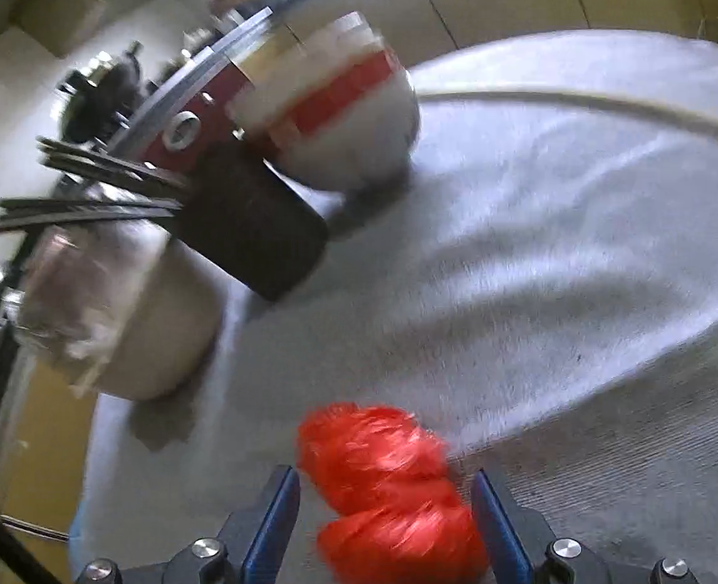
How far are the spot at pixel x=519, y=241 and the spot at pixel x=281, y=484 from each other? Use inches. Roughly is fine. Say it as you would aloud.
six inches

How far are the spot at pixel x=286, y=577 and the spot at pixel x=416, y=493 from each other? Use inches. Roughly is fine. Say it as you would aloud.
four inches

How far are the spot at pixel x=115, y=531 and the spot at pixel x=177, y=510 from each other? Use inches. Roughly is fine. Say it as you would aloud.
five inches

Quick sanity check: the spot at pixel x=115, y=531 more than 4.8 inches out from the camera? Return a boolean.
true

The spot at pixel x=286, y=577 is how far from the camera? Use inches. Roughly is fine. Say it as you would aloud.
six inches

